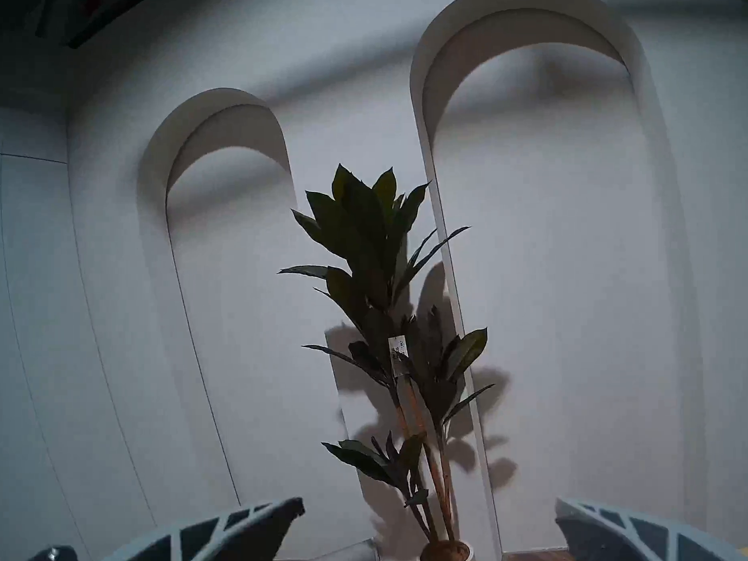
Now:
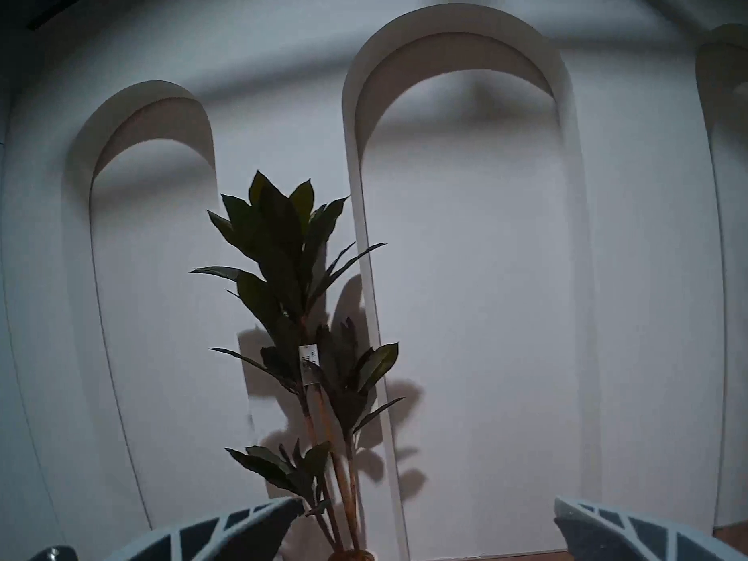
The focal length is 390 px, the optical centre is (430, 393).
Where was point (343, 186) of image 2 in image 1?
[420, 173]
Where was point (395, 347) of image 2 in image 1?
[483, 333]
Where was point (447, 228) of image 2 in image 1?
[526, 208]
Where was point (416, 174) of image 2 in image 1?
[491, 156]
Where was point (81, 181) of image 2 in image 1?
[155, 194]
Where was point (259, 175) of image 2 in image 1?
[341, 169]
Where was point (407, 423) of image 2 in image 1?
[495, 412]
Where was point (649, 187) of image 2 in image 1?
[736, 149]
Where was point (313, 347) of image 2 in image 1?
[402, 338]
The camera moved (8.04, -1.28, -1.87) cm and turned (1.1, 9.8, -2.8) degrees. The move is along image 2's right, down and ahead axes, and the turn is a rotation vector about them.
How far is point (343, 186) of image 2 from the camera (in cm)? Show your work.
Same point in image 1: (420, 173)
Lens distortion: too large to triangulate
Depth ≈ 128.2 cm
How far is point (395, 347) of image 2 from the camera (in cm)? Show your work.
Same point in image 1: (483, 333)
Lens distortion: small
Without the rotation = (483, 333) rotated by (-1.1, -9.8, 2.8) degrees = (419, 342)
Shift in x = 419 − 395 = 24 px
Pixels from centre = 419 − 430 = -11 px
Depth = (focal length × move right − pixels from centre × move ahead) / shift = (390 × 8.04 − (-11) × (-1.87)) / 24 = (3135.6 − 20.57) / 24 = 3115.03 / 24 = 129.8 cm
